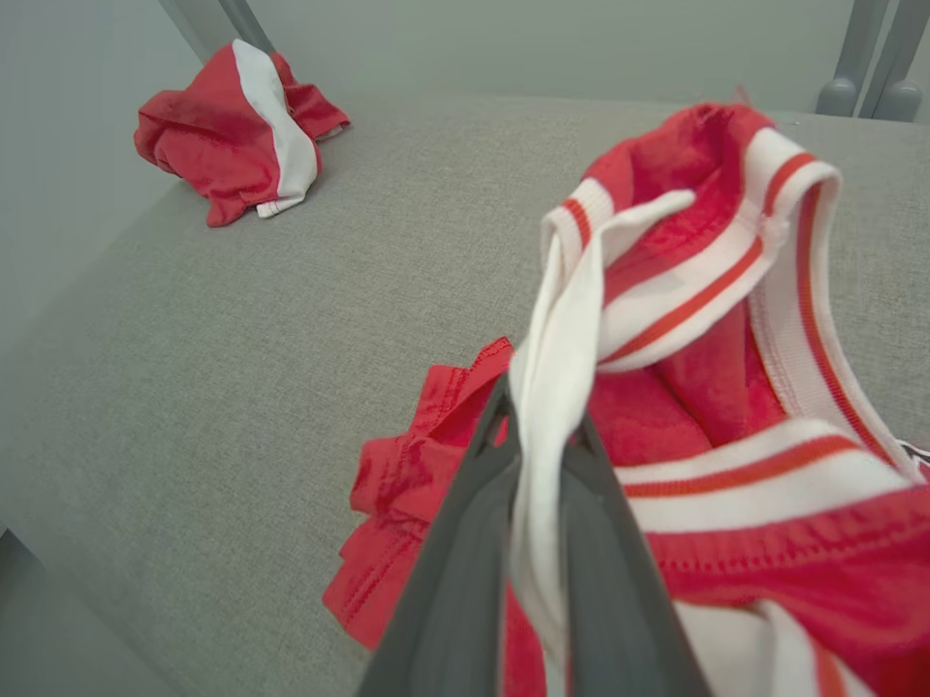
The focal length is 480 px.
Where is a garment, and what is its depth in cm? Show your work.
Pixel: (231, 129)
Edges: (191, 82), (303, 197)
Span in the image = sqrt((303 - 191)**2 + (197 - 82)**2) = 161 px
Actual span ~ 13.1 cm
Depth = focal length * actual span / span in the image = 480 * 13.1 / 161 = 39.1 cm
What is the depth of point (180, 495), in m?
0.275
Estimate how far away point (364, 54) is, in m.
0.826
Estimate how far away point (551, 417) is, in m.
0.084
